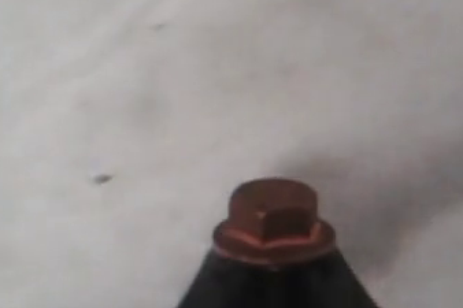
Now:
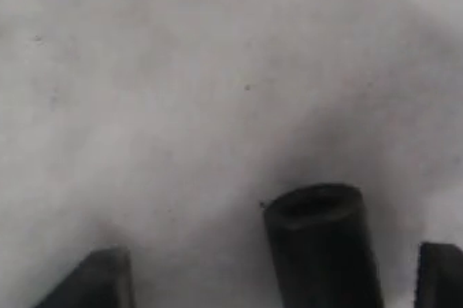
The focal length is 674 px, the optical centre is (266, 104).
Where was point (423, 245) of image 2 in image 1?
on the gripper
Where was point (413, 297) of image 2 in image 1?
on the gripper
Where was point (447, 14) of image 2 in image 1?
out of view
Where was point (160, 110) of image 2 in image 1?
out of view
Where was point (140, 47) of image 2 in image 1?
out of view
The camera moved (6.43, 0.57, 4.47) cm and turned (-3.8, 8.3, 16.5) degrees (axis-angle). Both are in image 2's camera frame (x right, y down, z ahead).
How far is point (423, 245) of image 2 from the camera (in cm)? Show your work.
Same point in image 1: it moves with the camera, so can't triangulate
Depth ~ 11.1 cm
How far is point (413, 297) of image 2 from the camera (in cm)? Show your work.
Same point in image 1: it moves with the camera, so can't triangulate
Depth ~ 10.1 cm
